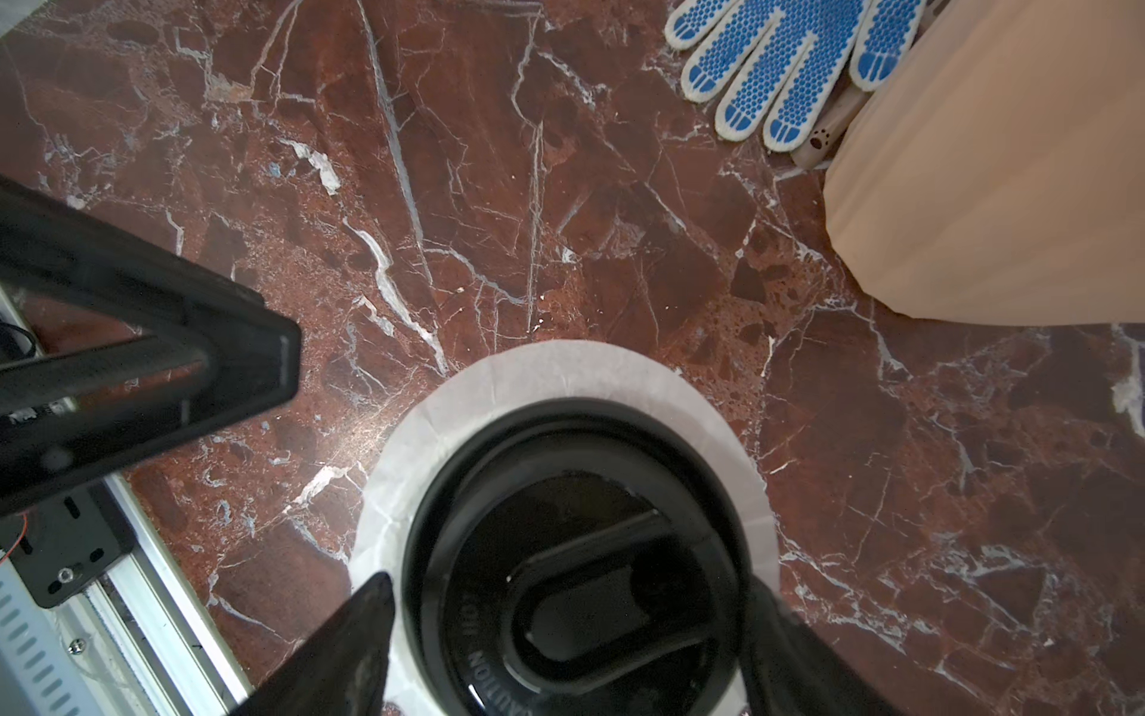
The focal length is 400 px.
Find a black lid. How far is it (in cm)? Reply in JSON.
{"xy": [574, 577], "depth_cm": 9.0}
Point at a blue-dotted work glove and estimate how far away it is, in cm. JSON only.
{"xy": [789, 40], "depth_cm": 28.2}
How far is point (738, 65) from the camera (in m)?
0.283
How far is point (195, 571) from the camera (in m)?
0.282
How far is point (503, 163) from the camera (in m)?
0.287
